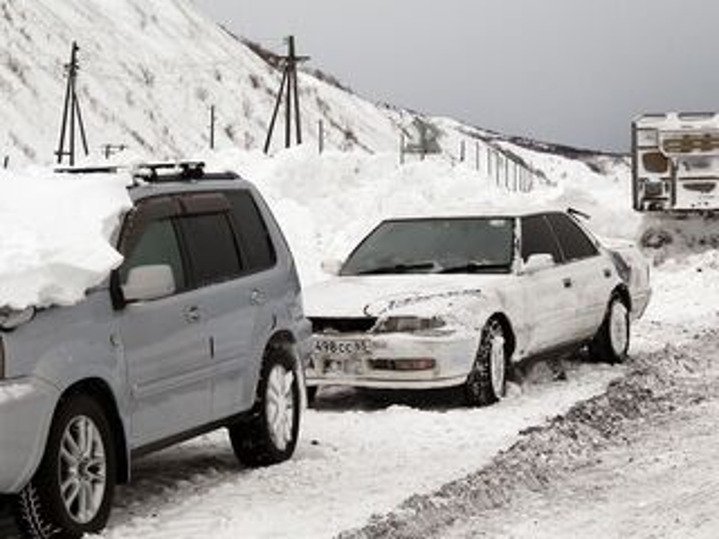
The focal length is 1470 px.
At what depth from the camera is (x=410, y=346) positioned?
10.9m

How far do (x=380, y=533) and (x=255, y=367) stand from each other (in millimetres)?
2081

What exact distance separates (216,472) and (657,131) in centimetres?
2202

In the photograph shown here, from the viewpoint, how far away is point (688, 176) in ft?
95.3

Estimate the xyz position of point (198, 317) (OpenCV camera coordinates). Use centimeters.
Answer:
(-89, 27, 812)

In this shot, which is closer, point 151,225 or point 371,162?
point 151,225

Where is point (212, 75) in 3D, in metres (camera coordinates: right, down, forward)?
(-7.36, -9.73, 73.24)

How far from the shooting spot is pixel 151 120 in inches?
2416

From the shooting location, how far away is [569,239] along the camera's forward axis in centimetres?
1340

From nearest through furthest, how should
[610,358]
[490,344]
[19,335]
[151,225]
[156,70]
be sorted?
[19,335] → [151,225] → [490,344] → [610,358] → [156,70]

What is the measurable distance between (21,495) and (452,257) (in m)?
6.21

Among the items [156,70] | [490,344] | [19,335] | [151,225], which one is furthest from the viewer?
[156,70]

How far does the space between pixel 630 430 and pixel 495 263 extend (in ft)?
8.05

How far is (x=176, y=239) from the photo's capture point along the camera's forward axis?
820 cm

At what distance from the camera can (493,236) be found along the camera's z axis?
12426 millimetres

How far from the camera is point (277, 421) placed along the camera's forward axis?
910 centimetres

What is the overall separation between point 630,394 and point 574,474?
320 centimetres

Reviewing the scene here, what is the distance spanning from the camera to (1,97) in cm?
5014

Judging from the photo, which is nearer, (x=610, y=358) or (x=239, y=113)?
(x=610, y=358)

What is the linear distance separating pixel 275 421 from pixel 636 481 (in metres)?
2.24

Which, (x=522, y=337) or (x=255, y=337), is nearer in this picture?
(x=255, y=337)

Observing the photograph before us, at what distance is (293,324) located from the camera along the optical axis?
30.5 feet

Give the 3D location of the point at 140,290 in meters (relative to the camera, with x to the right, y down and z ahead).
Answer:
(-1.11, 0.11, 7.41)
